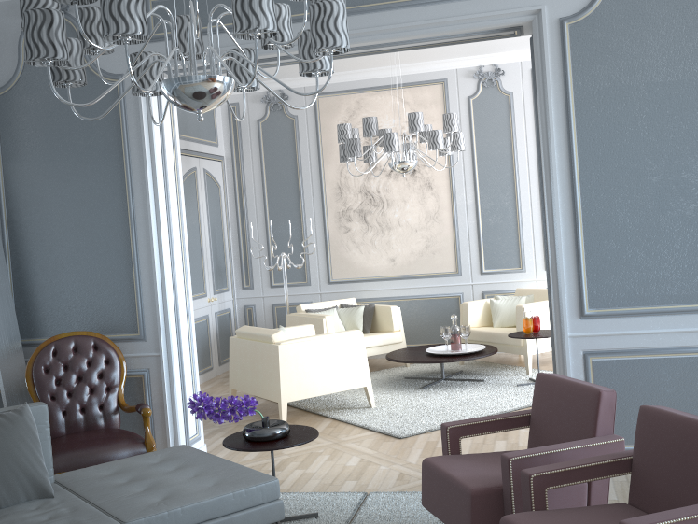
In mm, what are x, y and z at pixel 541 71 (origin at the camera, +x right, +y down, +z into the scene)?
(930, -919, 3974)

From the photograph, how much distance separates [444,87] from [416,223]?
129 centimetres

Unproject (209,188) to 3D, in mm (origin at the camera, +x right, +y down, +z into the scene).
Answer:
(-1312, -694, 7786)

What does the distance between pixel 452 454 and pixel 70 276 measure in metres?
2.46

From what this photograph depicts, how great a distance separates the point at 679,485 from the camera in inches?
95.0

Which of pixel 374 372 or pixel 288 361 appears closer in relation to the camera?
pixel 288 361

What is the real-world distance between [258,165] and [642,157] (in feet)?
15.9

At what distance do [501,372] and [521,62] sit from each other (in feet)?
9.36

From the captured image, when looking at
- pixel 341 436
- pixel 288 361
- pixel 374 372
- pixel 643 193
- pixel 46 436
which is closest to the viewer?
pixel 46 436

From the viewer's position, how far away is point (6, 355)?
14.5 ft

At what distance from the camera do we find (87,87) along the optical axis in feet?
14.8

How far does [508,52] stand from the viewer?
24.5 ft

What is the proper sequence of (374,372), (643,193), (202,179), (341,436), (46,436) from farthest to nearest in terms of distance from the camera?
(202,179) > (374,372) > (341,436) > (643,193) > (46,436)

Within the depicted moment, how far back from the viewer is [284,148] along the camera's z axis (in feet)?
26.4

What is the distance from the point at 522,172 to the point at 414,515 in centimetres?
462

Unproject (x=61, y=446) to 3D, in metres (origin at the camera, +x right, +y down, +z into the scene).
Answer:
(-1.38, 0.88, 4.00)

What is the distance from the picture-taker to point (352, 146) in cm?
614

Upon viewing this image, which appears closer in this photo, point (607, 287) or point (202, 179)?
point (607, 287)

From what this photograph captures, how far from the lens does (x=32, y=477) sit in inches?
118

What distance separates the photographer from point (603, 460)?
2.62 m

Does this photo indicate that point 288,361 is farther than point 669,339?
Yes

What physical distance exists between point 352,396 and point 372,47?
288 centimetres

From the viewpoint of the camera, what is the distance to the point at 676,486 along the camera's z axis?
2425 mm
